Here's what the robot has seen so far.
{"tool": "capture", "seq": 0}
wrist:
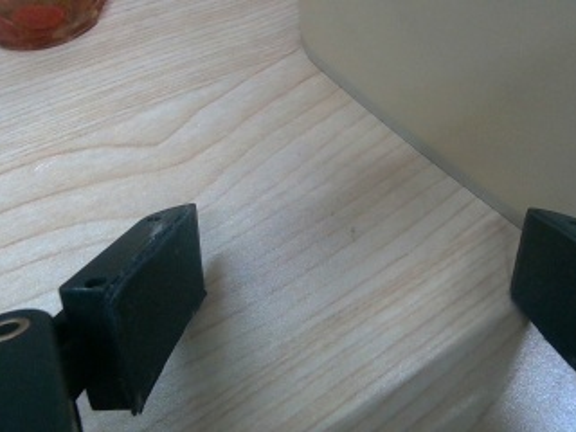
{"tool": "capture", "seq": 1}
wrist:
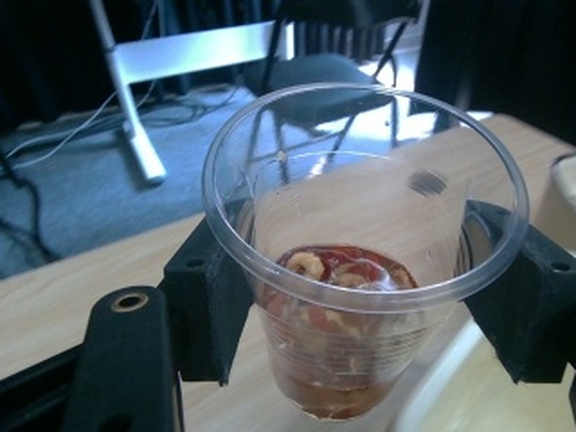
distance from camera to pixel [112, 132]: 182.9 centimetres
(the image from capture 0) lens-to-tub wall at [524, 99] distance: 8.2 centimetres
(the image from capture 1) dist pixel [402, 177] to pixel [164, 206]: 138.1 centimetres
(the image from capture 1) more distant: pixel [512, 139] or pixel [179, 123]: pixel [179, 123]
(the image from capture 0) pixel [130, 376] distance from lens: 6.5 centimetres
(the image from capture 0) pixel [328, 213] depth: 11.0 centimetres
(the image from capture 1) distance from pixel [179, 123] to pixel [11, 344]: 167.4 centimetres
